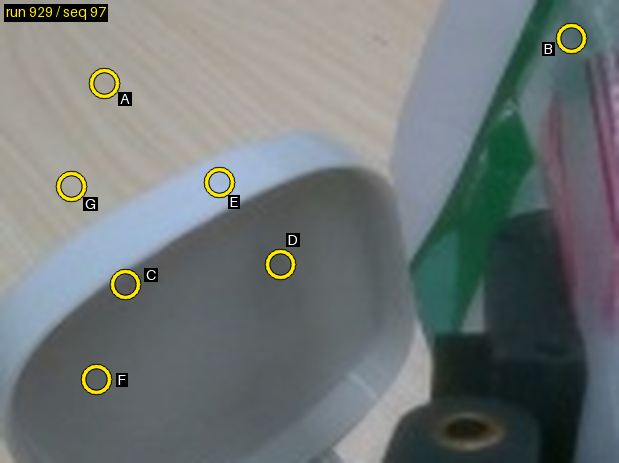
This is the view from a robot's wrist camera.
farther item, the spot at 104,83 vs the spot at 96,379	The spot at 104,83.
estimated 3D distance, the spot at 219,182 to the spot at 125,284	0.02 m.
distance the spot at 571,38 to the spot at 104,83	0.37 m.
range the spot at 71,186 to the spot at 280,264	0.26 m.
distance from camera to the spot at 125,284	0.13 m.
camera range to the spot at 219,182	0.14 m.
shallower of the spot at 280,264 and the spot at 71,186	The spot at 280,264.
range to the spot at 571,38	0.09 m.
